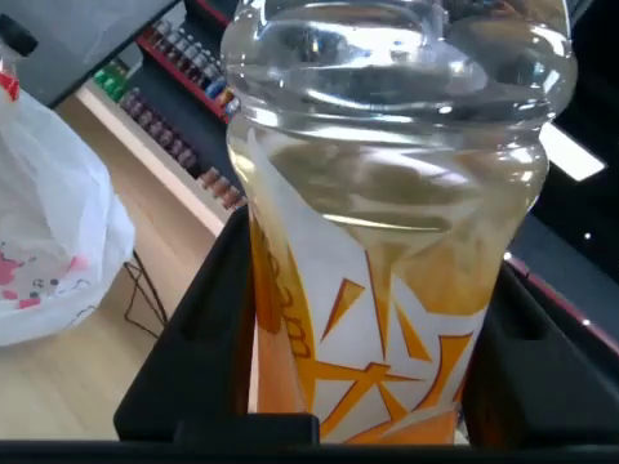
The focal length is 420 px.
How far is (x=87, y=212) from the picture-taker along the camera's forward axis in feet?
1.505

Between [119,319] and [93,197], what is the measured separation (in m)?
0.166

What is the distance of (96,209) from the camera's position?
18.12 inches

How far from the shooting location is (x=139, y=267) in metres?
0.654

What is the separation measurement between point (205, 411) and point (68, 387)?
38.7 cm

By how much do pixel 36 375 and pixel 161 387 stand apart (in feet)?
1.214

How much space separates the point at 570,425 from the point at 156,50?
2.416 metres

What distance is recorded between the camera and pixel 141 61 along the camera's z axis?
219.2 centimetres

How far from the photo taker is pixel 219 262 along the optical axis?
10.0 cm

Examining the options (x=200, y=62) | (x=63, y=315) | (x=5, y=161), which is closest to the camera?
(x=63, y=315)

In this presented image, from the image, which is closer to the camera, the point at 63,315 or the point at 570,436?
the point at 570,436

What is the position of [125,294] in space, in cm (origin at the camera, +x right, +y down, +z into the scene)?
(-25.7, 8.8, 59.7)

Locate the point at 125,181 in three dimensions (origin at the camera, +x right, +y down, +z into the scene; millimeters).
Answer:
(-295, -81, 685)

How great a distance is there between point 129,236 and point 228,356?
1.397 feet

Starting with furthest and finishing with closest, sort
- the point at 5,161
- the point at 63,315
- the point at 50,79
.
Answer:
1. the point at 50,79
2. the point at 5,161
3. the point at 63,315

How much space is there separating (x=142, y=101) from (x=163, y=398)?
2.323m

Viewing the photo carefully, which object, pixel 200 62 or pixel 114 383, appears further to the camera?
pixel 200 62

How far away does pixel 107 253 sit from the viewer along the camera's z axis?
1.439 feet

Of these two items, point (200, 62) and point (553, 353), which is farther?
point (200, 62)

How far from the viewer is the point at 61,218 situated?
1.507 ft

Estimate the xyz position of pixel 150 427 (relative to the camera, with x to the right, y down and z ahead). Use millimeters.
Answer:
(-24, 30, 64)

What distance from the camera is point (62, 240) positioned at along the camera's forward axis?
0.459 metres

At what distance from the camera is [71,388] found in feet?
1.252
